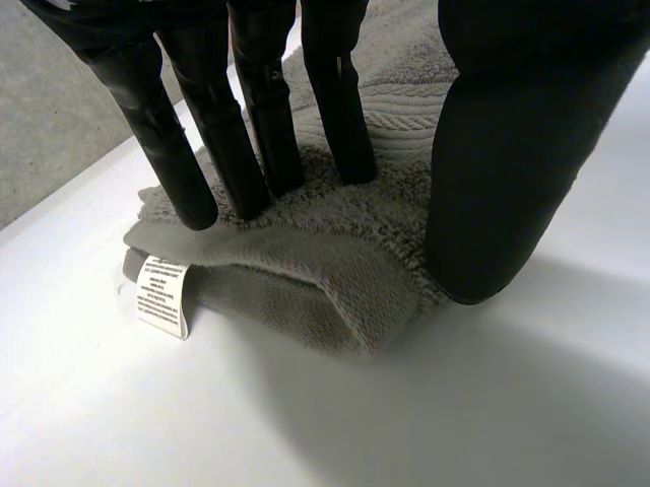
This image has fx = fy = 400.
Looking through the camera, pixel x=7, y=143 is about 0.58 m away.
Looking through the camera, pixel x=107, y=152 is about 0.66 m away.
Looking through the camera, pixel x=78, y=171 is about 0.64 m away.
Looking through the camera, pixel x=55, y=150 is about 0.61 m away.
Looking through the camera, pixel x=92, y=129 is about 0.64 m away.
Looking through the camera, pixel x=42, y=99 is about 0.59 m away.
